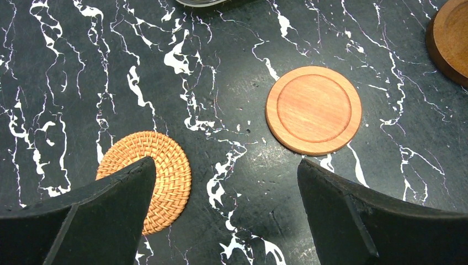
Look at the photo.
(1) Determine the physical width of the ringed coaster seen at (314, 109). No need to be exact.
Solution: 9 centimetres
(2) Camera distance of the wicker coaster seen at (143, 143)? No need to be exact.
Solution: 24 centimetres
